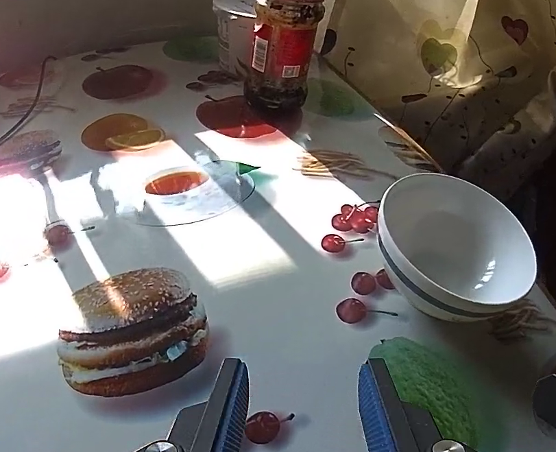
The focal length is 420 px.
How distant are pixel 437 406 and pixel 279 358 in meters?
0.102

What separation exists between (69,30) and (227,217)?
386 mm

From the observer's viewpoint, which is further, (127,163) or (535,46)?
(535,46)

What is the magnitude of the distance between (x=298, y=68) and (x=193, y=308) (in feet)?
0.831

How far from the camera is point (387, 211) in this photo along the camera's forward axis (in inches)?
10.07

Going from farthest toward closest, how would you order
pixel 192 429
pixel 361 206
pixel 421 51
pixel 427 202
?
pixel 421 51
pixel 361 206
pixel 427 202
pixel 192 429

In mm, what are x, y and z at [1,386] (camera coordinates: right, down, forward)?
(-164, 89, 194)

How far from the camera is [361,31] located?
526 mm

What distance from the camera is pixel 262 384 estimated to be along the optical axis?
223 mm

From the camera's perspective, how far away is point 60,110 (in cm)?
38.9

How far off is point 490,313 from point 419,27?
414mm

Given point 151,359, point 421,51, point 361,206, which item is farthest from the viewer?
point 421,51

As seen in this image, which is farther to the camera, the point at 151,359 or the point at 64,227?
the point at 64,227

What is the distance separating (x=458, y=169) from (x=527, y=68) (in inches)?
8.01

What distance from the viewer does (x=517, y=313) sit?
279 millimetres

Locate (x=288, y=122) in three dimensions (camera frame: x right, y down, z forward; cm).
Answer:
(1.0, -10.4, 41.4)

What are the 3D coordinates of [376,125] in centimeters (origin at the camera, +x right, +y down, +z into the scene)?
(10.3, -10.9, 43.1)

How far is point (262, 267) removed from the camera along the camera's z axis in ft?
0.921

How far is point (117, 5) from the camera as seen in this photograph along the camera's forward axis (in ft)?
1.563

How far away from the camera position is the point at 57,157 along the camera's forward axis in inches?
13.21

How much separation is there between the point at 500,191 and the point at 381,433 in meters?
0.572

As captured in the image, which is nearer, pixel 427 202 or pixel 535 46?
pixel 427 202

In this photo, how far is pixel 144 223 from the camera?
0.966ft
